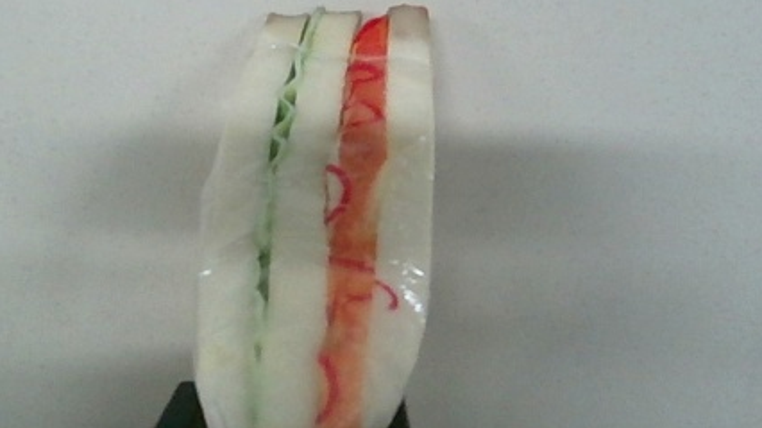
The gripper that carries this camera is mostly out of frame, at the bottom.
**Question:** Are my finger tips less than 70 millimeters off from the sandwich @ (x=321, y=294)? Format: JSON
**Answer:** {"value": true}

**Question:** depth from camera for the tray @ (x=698, y=205)
(in millimeters) Format: JSON
**Answer:** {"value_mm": 219}

**Question:** With respect to the gripper, is the tray @ (x=698, y=205) located on the left or on the right? Format: JSON
**Answer:** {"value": "right"}

